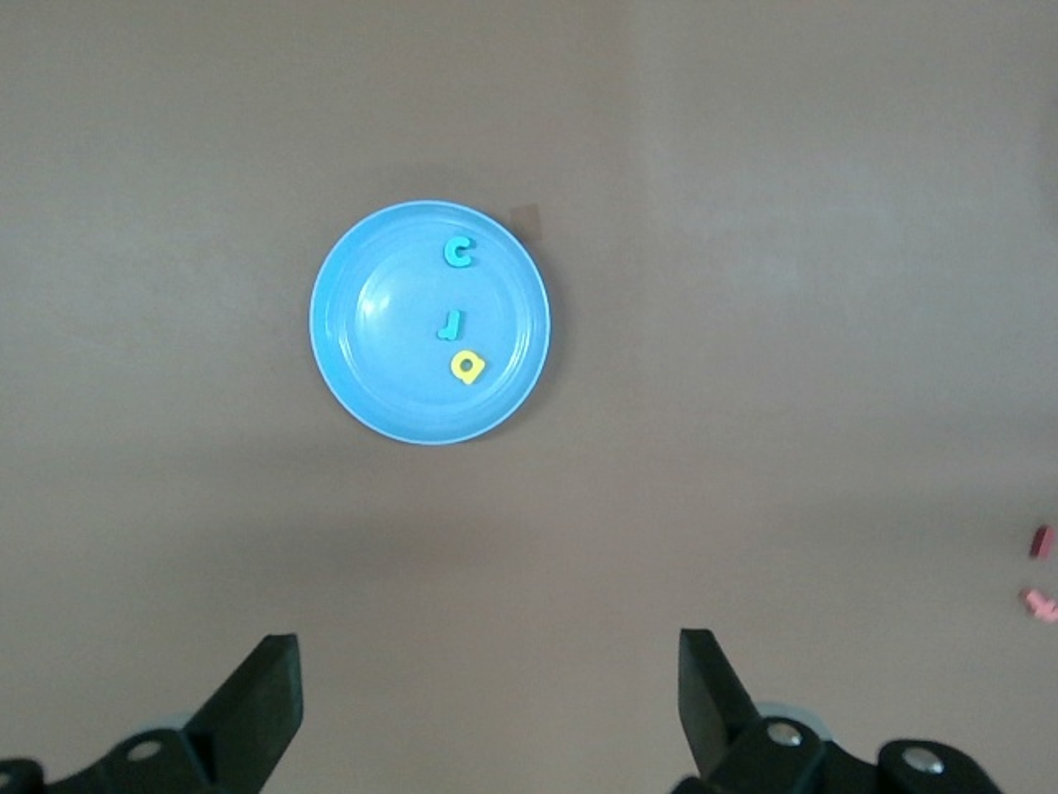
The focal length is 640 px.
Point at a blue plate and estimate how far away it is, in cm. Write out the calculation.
Pixel: (427, 313)
Edge pixels: (343, 236), (515, 408)
Size in the image = √((515 - 343)² + (408 - 236)²) = 243 px
Actual size ≈ 19.8 cm
Depth = focal length × actual size / size in the image = 640 × 19.8 / 243 = 52.1 cm
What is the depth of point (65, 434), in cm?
57.3
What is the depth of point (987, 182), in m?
0.52
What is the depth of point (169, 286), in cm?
55.4
